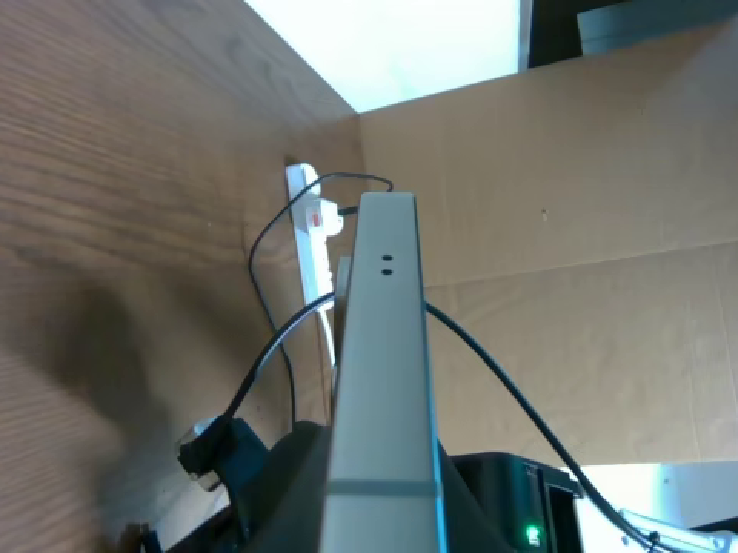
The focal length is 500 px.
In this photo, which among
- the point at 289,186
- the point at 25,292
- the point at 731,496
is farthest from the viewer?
the point at 731,496

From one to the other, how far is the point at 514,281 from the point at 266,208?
2.012 feet

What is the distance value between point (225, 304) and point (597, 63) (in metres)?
0.91

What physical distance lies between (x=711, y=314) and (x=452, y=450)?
1.935 feet

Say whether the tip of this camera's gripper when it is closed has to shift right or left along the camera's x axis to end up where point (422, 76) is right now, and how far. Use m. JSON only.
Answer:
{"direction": "right", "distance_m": 0.105}

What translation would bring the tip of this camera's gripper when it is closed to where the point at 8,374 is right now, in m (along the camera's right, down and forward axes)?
(-0.207, 0.021, 0.194)

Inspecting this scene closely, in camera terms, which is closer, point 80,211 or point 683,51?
point 80,211

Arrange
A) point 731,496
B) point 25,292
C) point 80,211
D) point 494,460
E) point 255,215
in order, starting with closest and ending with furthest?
point 494,460
point 25,292
point 80,211
point 255,215
point 731,496

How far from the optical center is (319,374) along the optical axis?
71.7cm

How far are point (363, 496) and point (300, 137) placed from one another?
30.18 inches

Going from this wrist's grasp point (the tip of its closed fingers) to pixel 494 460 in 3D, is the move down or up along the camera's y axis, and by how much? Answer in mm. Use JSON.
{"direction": "down", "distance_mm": 69}

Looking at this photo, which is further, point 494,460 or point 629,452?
point 629,452

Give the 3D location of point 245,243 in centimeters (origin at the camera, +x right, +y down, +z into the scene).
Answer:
(-13.9, -3.7, 56.9)

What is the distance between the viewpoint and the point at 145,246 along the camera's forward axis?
1.353 ft

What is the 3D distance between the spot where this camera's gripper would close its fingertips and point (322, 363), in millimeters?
650

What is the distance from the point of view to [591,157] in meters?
1.01

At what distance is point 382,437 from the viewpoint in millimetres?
73

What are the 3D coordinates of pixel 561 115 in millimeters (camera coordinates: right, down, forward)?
(402, -335, 1023)

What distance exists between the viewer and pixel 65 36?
0.36 metres

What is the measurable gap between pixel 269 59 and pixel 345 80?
0.29 meters

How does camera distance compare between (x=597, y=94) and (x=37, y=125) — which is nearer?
(x=37, y=125)

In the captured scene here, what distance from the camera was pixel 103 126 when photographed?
15.22 inches

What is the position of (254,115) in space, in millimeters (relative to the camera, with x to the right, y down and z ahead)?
(-145, -203, 638)

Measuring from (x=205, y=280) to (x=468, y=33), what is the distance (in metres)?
0.66

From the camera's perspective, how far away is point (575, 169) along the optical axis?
1.02 m

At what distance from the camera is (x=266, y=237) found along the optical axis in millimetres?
626

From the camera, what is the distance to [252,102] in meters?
0.64
